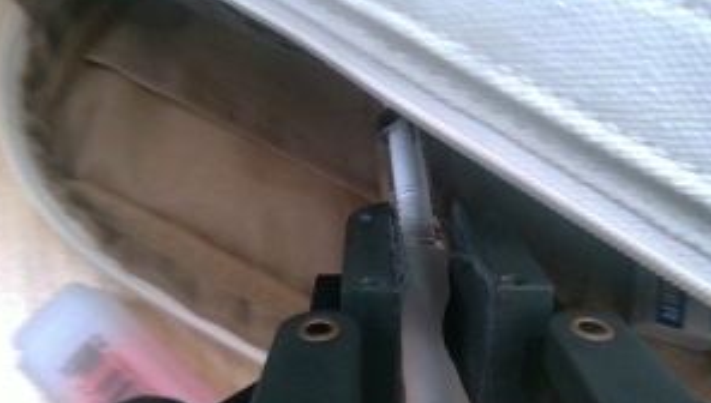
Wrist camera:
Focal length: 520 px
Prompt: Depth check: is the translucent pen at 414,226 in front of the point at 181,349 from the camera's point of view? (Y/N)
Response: Y.

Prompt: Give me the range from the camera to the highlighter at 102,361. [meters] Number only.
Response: 0.120

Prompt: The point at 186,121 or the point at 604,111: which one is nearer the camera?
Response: point at 604,111

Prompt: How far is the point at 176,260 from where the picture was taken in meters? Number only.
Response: 0.139

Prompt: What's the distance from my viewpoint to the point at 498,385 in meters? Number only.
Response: 0.073

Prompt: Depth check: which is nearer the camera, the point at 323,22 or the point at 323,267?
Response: point at 323,22

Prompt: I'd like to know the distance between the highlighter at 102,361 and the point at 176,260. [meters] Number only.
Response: 0.030

